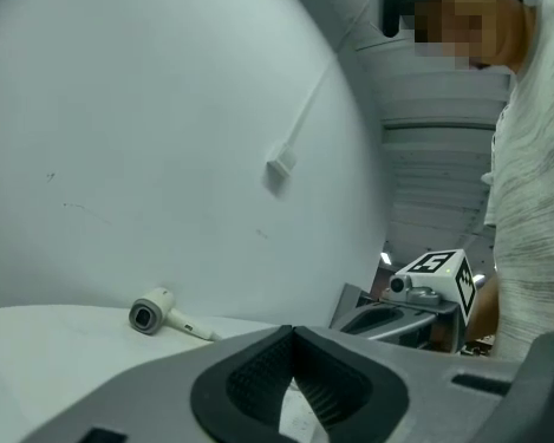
camera range to the surface at (158, 234) (inches): 15.7
the surface at (252, 215)–the dryer located at (151, 314) distance (inches): 15.8
the surface at (325, 208) z distance from camera (inches): 36.2
